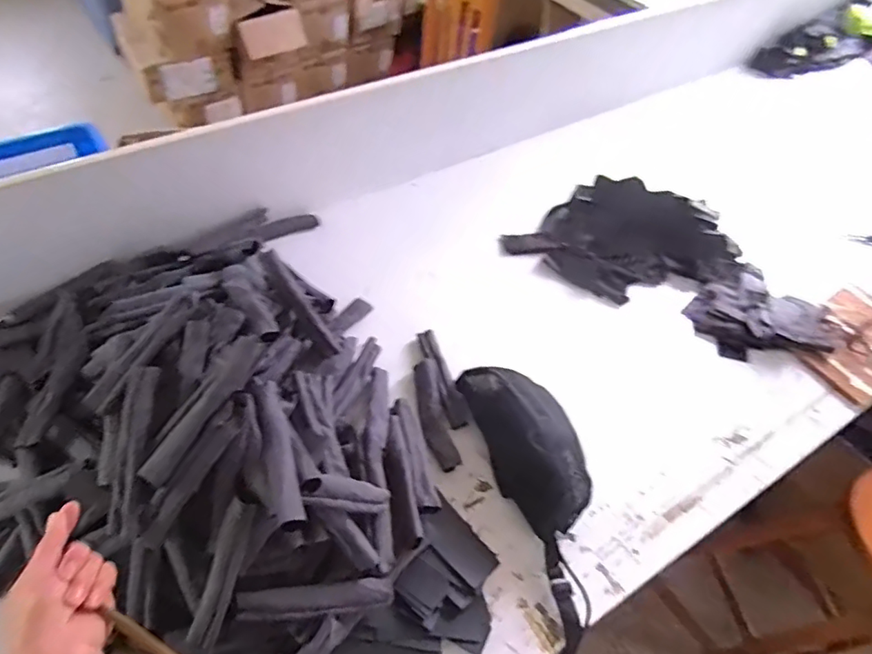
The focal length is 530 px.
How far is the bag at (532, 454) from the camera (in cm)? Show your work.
Opposite edges: (493, 366), (565, 534)
Physical size ≈ 27.5 cm
Size in pixels = √((565 - 493)² + (534 - 366)²) = 183 px
Distance = focal length × physical size / size in pixels = 530 × 27.5 / 183 = 79.6 cm
